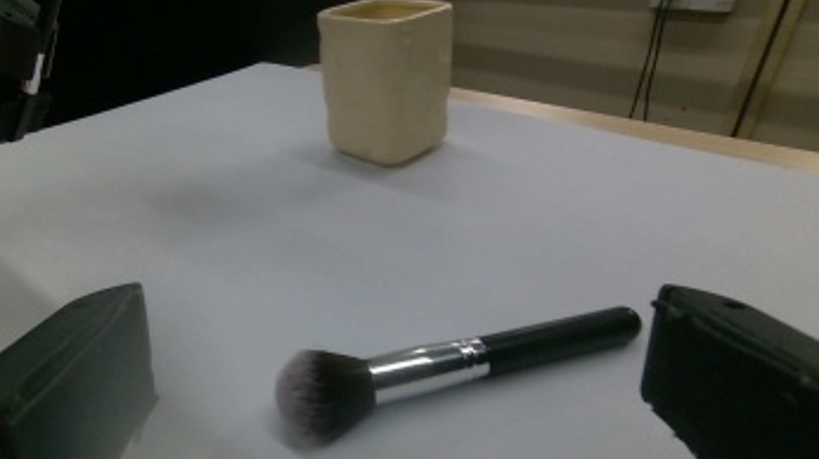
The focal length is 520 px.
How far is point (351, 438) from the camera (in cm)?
20.3
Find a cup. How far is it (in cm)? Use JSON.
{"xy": [387, 79], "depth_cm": 36.1}
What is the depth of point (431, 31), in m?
0.36
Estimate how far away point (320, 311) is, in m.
0.27
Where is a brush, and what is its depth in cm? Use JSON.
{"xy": [441, 360], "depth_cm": 21.1}
